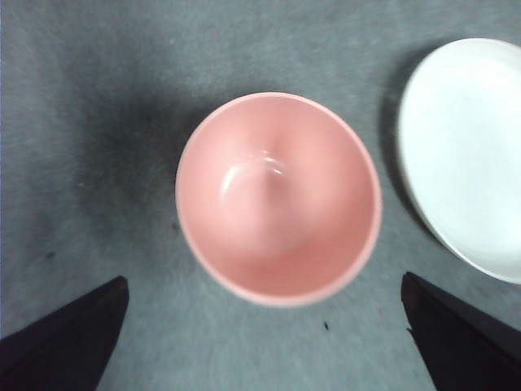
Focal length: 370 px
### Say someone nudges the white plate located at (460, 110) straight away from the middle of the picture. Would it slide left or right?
Right.

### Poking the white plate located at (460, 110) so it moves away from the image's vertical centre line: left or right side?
Left.

